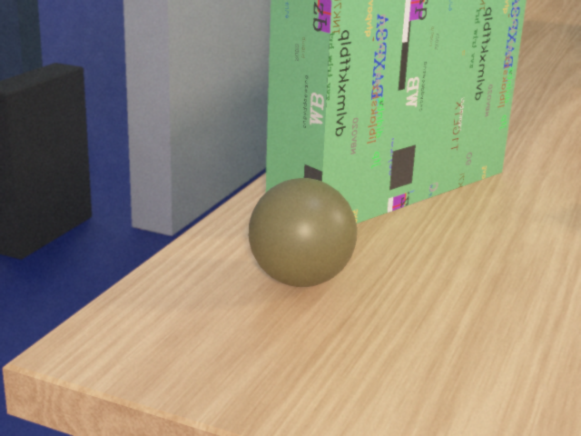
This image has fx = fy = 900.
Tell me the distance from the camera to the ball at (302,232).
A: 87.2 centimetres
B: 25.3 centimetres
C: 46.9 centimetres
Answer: C
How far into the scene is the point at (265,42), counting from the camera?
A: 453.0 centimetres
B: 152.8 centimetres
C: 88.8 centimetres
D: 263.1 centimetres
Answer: D
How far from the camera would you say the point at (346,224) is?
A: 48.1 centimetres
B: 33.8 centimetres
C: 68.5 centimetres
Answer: A
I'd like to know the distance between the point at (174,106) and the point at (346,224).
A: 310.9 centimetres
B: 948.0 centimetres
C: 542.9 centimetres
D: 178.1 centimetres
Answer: D
